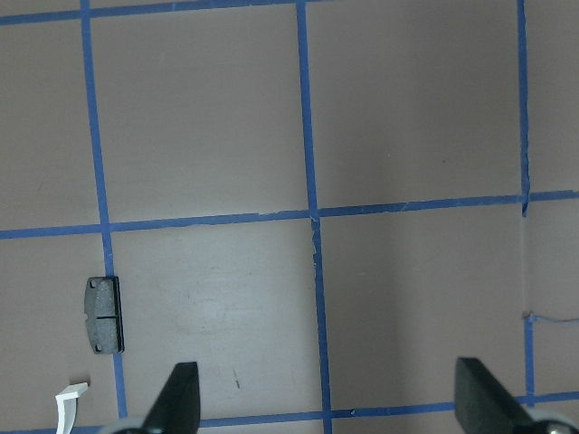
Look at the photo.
**Question:** The point at column 104, row 313 — depth? No need to be exact.
**Answer:** 48 centimetres

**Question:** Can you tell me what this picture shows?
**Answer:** It shows a greyish-beige surface marked with a grid of blue lines, with a small dark oblong object and a white piece at the left, and dark gripper tips at the bottom edge.

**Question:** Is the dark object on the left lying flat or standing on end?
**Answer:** It appears to be lying flat on the surface.

**Question:** distance camera the spot at pixel column 76, row 117
No need to be exact.
**Answer:** 47 centimetres

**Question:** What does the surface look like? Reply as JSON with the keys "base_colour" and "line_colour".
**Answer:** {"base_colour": "greyish beige", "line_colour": "blue"}

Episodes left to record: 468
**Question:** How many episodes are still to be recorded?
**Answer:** 468 episodes

